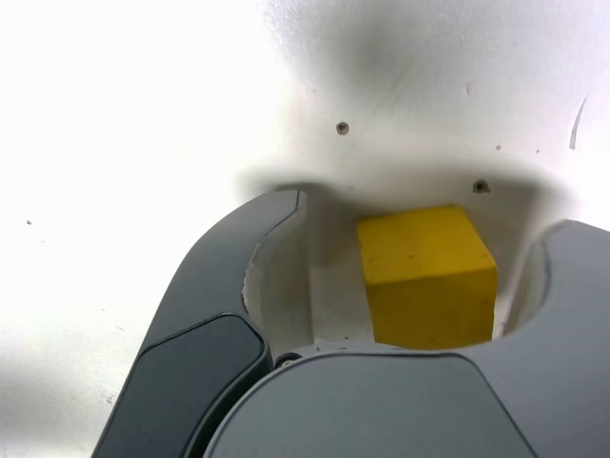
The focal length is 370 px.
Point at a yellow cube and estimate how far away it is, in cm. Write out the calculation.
Position in the image: (431, 274)
Edge pixels: (366, 289), (496, 269)
Size in the image = sqrt((496 - 366)^2 + (289 - 269)^2) = 132 px
True size: about 3.7 cm
Depth = focal length * true size / size in the image = 370 * 3.7 / 132 = 10.4 cm
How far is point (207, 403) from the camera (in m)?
0.060
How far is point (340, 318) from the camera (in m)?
0.172
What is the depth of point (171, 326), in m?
0.074
